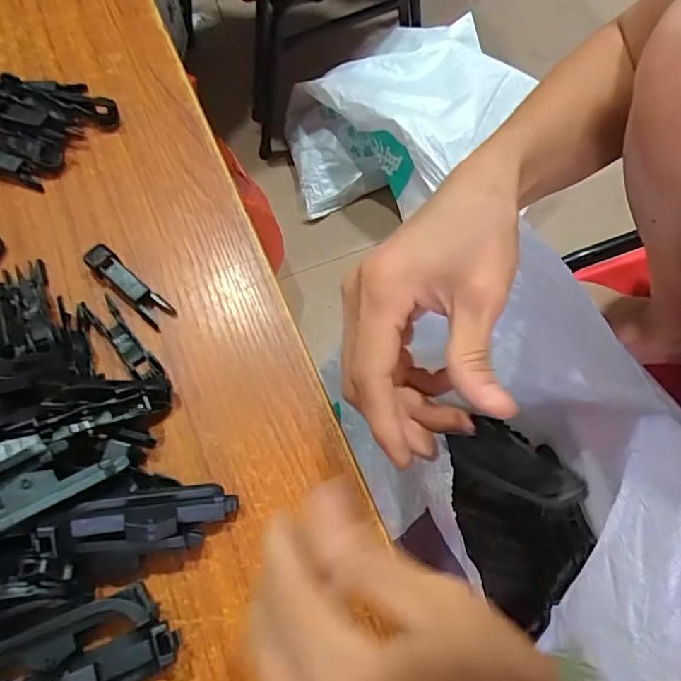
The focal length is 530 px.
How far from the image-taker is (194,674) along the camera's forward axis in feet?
0.702

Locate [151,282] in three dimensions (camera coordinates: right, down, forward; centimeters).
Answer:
(-10.0, -3.0, 27.9)

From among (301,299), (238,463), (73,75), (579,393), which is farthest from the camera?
(301,299)

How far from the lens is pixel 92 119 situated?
31.9cm

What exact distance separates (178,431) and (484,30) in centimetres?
135.9

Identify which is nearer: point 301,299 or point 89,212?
point 89,212

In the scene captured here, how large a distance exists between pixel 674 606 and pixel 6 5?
1.900ft

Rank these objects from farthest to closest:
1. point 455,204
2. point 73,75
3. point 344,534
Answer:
1. point 73,75
2. point 455,204
3. point 344,534

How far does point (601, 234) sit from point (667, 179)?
44.7 cm

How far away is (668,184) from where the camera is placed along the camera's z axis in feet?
0.756

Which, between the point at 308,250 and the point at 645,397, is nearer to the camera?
the point at 645,397

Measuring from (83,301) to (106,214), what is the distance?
53 millimetres

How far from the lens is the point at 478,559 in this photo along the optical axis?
475 mm

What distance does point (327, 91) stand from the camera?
2.978ft

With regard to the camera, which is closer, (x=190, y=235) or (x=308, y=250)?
(x=190, y=235)

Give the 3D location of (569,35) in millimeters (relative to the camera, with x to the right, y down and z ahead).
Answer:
(575, -765, 1325)

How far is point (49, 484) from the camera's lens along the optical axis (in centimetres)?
20.8

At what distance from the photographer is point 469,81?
33.93 inches

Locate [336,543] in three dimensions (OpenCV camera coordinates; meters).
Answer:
(-0.001, 0.063, 0.164)

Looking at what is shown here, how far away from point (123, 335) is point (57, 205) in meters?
0.095

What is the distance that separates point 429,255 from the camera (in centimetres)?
20.9

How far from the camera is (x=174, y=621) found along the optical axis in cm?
22.1

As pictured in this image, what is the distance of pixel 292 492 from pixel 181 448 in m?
0.057
